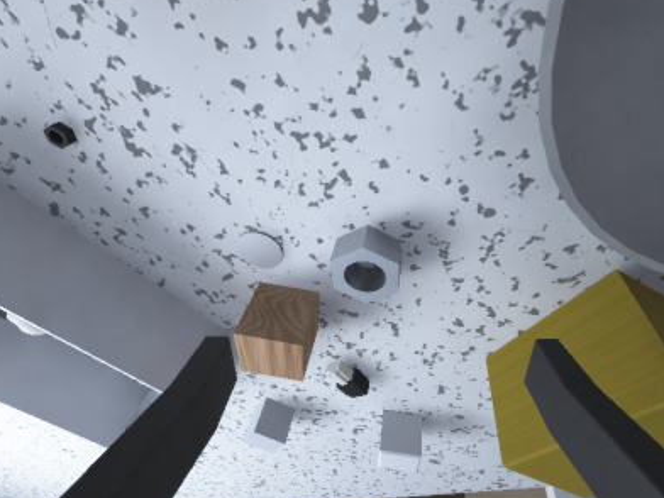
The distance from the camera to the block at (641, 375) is 12.3 centimeters.
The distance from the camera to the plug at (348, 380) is 24.4 centimeters.
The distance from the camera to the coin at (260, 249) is 18.8 centimeters.
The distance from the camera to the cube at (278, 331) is 18.4 centimeters.
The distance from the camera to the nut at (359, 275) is 17.8 centimeters.
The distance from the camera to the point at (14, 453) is 56.1 centimeters.
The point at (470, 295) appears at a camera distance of 18.1 centimeters.
